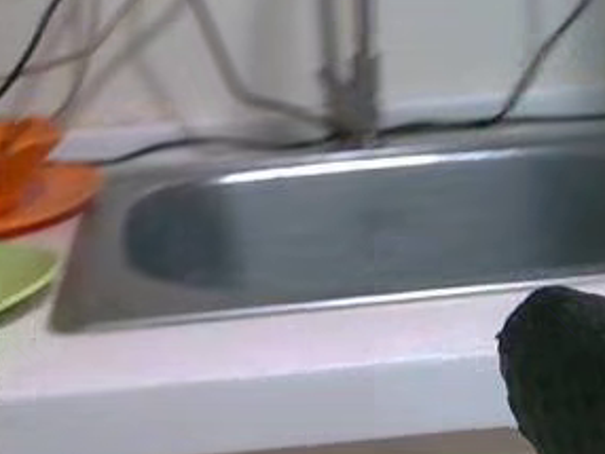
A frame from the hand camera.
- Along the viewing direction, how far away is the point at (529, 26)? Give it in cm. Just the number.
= 88.2
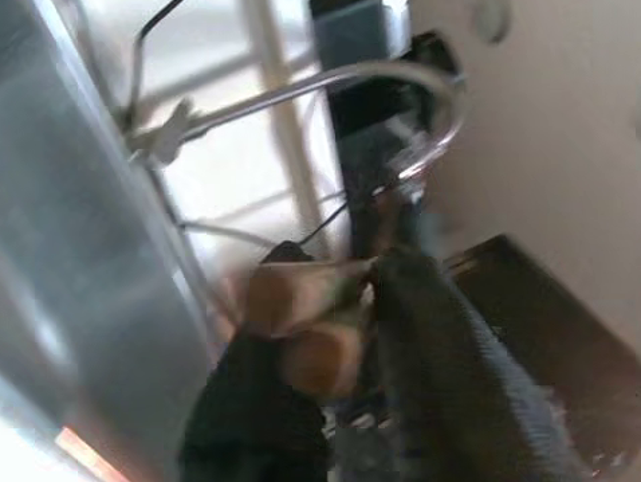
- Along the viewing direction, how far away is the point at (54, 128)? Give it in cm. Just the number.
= 46.1
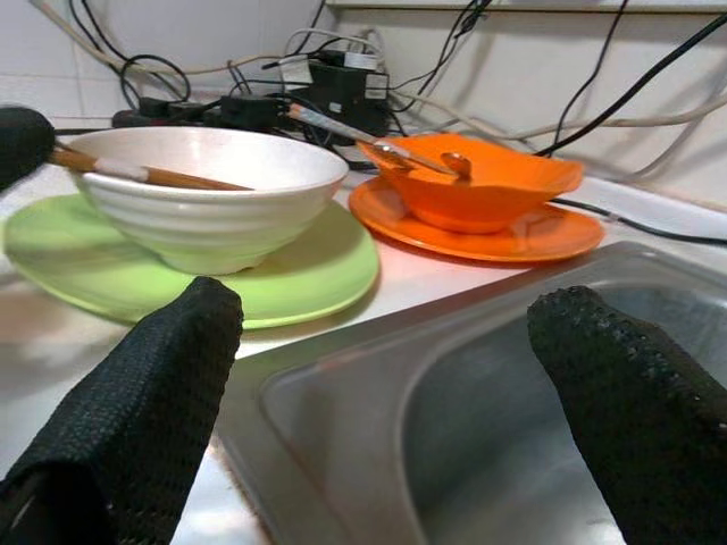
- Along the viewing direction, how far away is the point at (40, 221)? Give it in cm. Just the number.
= 28.4
